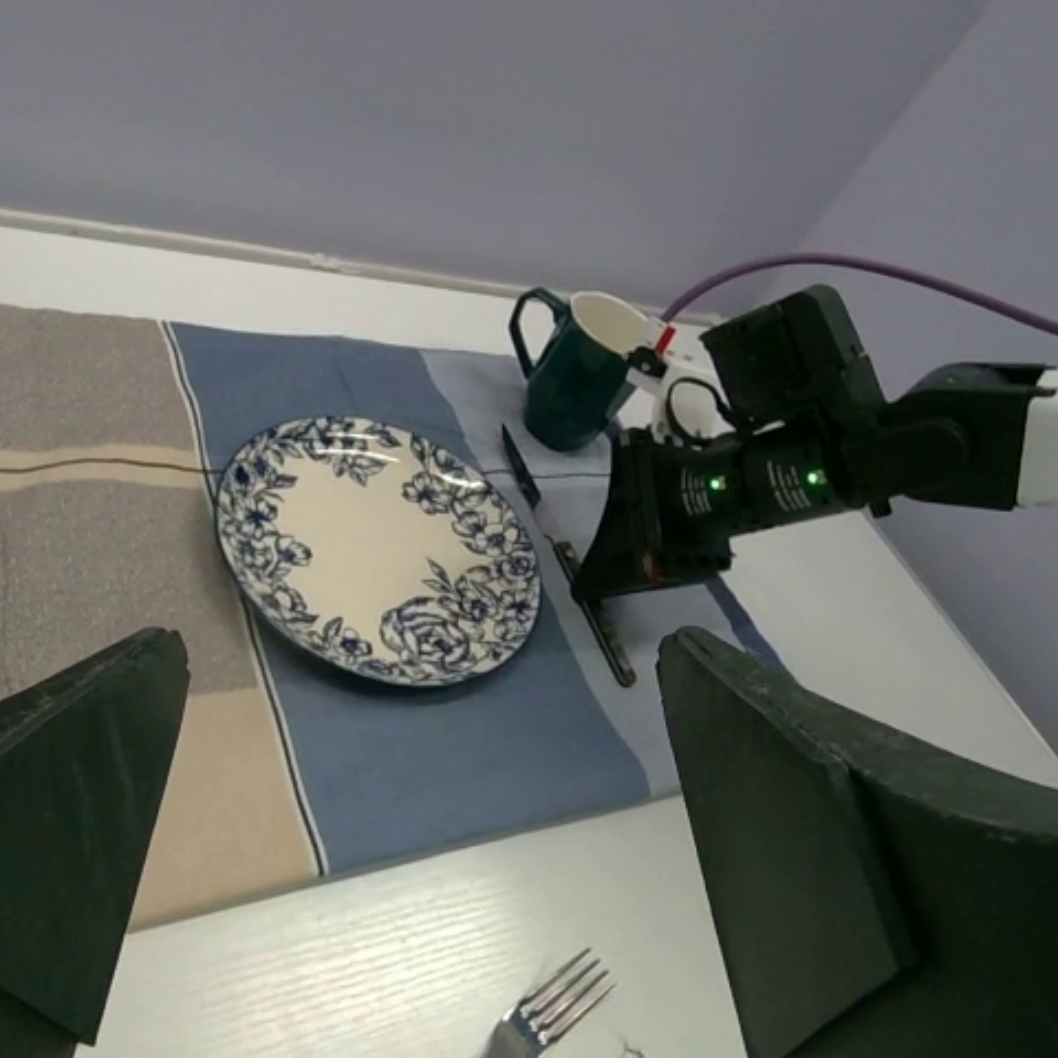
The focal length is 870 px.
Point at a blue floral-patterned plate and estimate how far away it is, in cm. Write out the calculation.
Location: (369, 541)
Endpoints: (225, 474), (530, 627)
Span in pixels = √((530 - 225)² + (627 - 474)²) = 341 px
Physical span ≈ 21.2 cm
Distance = focal length × physical span / span in pixels = 870 × 21.2 / 341 = 54.1 cm
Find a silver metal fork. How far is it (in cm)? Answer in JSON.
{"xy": [549, 1012], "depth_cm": 41.3}
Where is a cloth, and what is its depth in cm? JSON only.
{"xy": [89, 428], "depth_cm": 52.0}
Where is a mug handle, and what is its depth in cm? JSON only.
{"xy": [549, 298], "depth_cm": 67.0}
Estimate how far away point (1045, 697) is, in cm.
78.5
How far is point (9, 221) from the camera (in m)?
0.640
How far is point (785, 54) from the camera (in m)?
0.780
